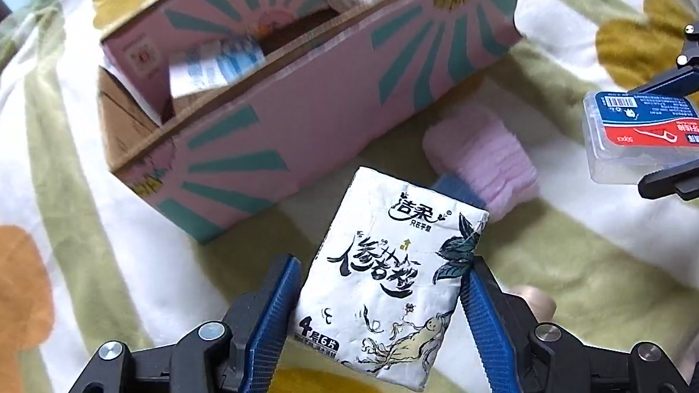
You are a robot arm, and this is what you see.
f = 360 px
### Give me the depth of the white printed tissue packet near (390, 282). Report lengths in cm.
That's 10.4 centimetres.

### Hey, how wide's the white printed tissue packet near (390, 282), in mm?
I'd put it at 46 millimetres.

